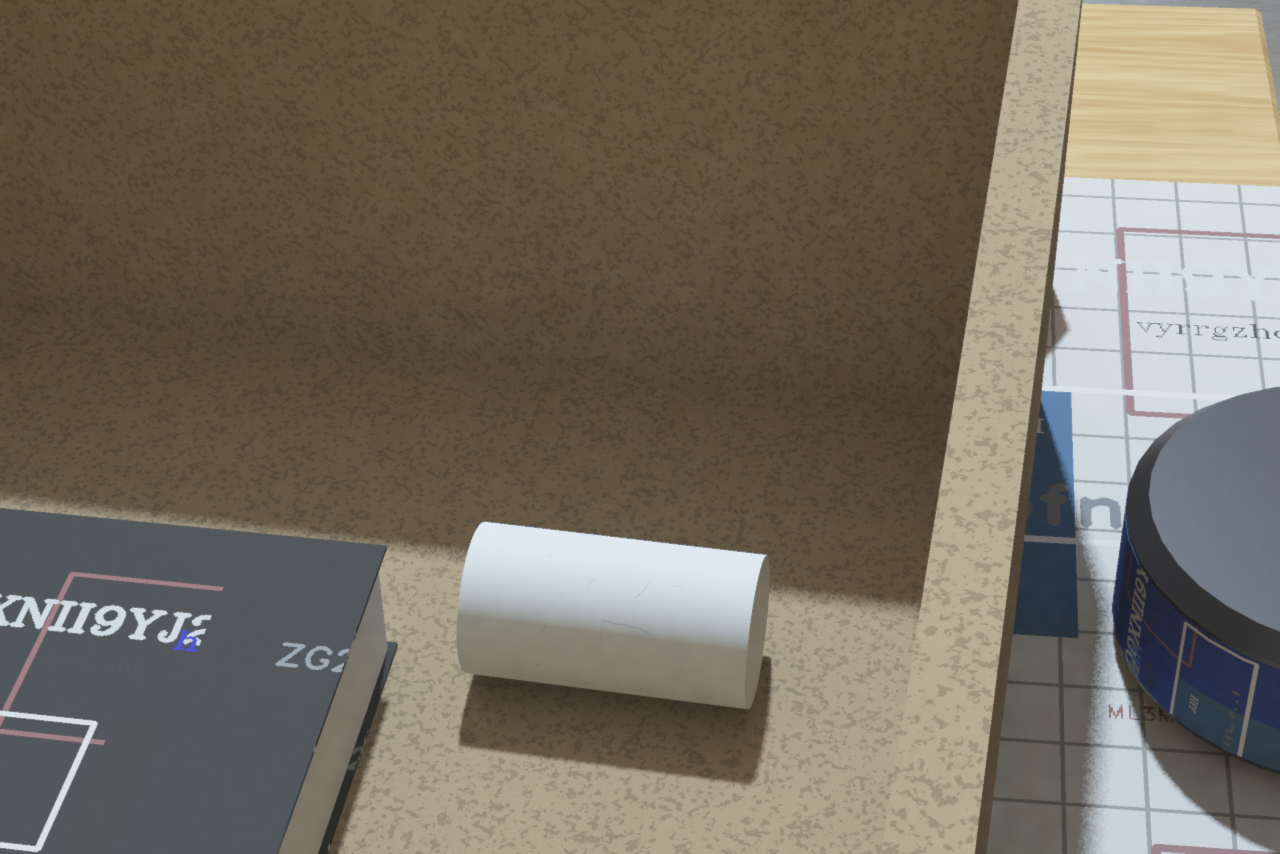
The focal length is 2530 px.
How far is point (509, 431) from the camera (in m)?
0.55
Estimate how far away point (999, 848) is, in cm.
46.3
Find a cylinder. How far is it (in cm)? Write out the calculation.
Position in the image: (613, 614)
Endpoints: (459, 595), (765, 633)
Size in pixels = √((765 − 459)² + (633 − 595)²) = 308 px
Actual size ≈ 5.9 cm
Distance = focal length × actual size ÷ size in pixels = 2530 × 5.9 ÷ 308 = 48.5 cm
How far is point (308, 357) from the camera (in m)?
0.57
